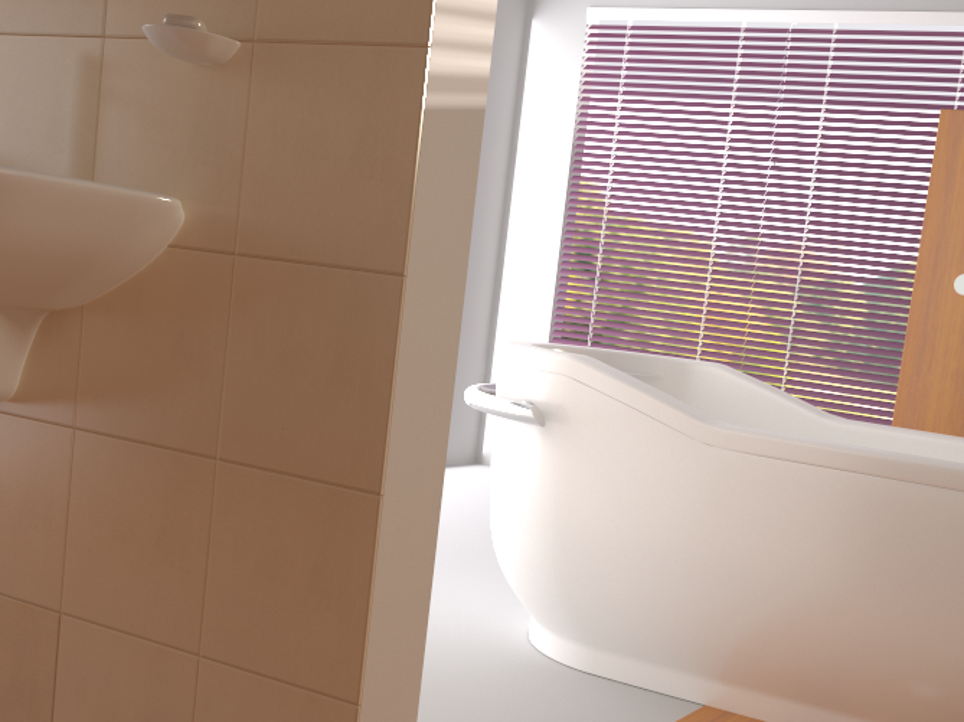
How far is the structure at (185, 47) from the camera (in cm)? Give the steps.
Edges: (143, 32), (239, 46)
Physical span ≈ 12.2 cm
Span in pixels = √((239 - 143)² + (46 - 32)²) = 97 px
Focal length ≈ 1280 px
Distance from the camera = focal length · physical span / span in pixels = 1280 · 12.2 / 97 = 161.0 cm
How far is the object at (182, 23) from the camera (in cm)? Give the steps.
Edges: (163, 19), (205, 26)
Physical span ≈ 5.3 cm
Span in pixels = √((205 - 163)² + (26 - 19)²) = 43 px
Distance from the camera = focal length · physical span / span in pixels = 1280 · 5.3 / 43 = 157.8 cm
